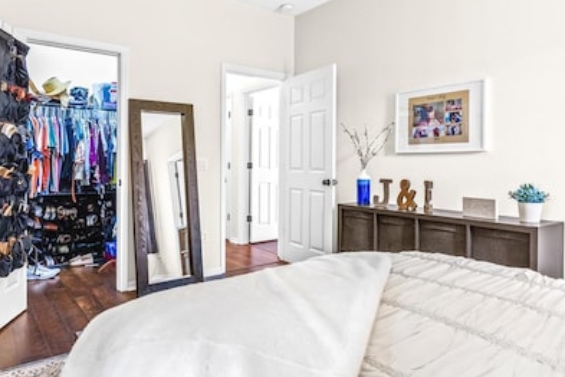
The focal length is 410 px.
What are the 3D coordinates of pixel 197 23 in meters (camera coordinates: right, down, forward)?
(-0.84, -1.60, 3.88)

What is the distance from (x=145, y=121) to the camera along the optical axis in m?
3.53

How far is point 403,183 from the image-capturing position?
3462 mm

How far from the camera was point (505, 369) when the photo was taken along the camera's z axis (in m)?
0.91

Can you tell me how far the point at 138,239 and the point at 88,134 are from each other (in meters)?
1.65

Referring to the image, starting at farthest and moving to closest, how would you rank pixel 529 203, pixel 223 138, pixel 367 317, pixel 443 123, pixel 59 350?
pixel 223 138
pixel 443 123
pixel 529 203
pixel 59 350
pixel 367 317

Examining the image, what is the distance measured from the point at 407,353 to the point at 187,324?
0.49 metres

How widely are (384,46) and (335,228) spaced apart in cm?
172

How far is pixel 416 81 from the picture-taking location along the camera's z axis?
359 cm

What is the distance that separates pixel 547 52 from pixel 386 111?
1.24 m

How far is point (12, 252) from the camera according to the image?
2615 millimetres

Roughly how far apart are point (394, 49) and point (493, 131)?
113 centimetres

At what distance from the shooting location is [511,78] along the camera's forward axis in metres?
3.04

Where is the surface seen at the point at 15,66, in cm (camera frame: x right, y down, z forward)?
(-184, -84, 262)

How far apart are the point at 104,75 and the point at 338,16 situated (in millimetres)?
2930

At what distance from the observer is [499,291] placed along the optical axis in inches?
56.1

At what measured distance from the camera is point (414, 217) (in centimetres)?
324

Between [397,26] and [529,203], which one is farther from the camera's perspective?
[397,26]

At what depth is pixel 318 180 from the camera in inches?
165

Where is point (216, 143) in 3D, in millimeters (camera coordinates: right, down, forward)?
(-683, -460, 4087)

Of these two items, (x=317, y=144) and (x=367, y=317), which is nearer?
(x=367, y=317)

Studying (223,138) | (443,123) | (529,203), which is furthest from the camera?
(223,138)

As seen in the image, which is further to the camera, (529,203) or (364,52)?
(364,52)
